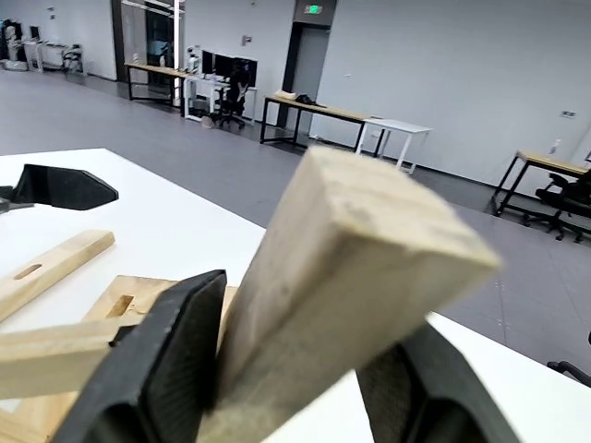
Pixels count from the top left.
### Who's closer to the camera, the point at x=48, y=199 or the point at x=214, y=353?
The point at x=214, y=353.

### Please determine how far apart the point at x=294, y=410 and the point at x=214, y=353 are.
0.027 m.

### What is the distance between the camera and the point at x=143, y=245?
0.411 m.

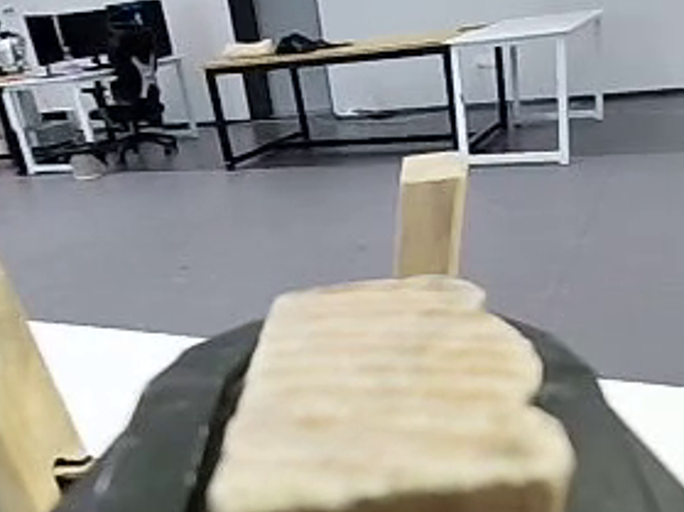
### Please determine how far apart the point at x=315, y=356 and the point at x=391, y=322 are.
0.010 m.

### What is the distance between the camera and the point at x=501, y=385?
0.072 m.

